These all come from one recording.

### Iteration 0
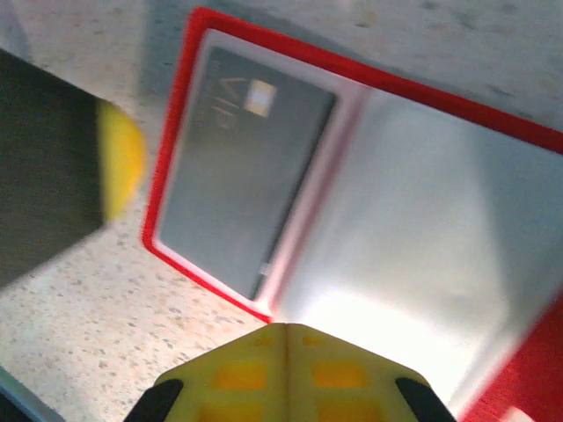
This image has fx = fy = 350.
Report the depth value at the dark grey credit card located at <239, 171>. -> roughly 13.0 centimeters
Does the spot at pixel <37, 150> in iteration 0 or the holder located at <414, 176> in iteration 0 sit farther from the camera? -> the holder located at <414, 176> in iteration 0
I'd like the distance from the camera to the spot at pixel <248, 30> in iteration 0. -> roughly 12.3 centimeters

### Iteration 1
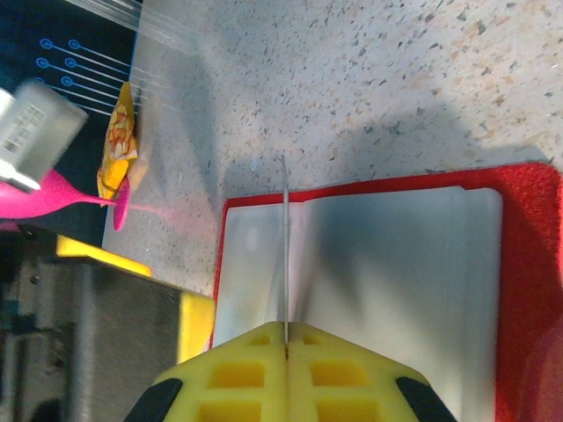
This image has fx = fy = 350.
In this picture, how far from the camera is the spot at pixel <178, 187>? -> roughly 29.1 centimeters

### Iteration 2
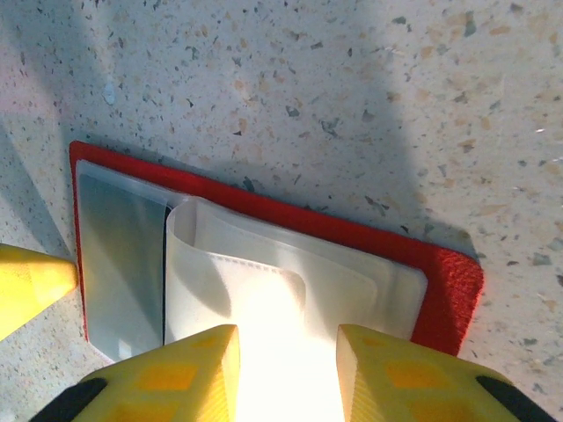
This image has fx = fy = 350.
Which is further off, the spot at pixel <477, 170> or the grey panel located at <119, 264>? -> the grey panel located at <119, 264>
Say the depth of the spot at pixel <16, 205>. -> roughly 19.5 centimeters
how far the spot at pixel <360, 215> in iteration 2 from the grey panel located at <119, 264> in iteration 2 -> roughly 9.9 centimeters

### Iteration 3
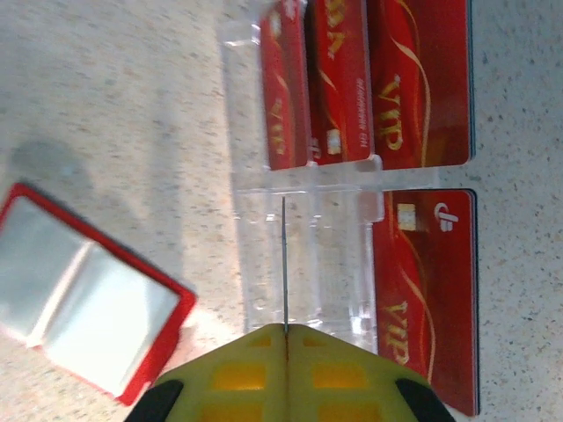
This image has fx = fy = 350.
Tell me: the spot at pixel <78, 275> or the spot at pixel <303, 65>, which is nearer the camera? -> the spot at pixel <303, 65>

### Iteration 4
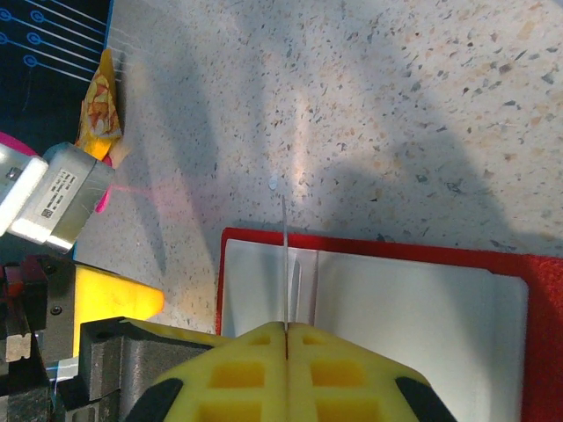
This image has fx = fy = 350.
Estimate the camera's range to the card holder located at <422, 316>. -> roughly 11.3 centimeters
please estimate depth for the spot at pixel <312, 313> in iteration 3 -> roughly 24.3 centimeters
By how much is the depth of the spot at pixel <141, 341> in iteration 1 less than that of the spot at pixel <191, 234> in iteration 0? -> 2.7 centimeters
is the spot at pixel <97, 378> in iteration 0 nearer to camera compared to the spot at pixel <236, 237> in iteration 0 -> nope
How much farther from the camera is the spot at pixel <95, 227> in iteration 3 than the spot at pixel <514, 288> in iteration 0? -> 15.1 centimeters
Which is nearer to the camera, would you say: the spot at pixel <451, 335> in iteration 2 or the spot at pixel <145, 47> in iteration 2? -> the spot at pixel <451, 335> in iteration 2
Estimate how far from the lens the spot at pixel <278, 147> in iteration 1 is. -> roughly 17.7 centimeters
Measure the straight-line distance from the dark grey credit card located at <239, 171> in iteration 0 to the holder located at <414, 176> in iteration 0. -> roughly 6.2 centimeters
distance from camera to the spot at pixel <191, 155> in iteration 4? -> roughly 26.0 centimeters
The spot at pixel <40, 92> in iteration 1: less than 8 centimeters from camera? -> nope
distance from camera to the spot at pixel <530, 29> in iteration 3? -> roughly 21.1 centimeters
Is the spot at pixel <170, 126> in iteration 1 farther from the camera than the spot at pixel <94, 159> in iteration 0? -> yep
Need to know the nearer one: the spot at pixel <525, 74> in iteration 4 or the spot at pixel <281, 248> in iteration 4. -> the spot at pixel <525, 74> in iteration 4
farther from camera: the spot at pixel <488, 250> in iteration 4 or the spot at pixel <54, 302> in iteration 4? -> the spot at pixel <54, 302> in iteration 4
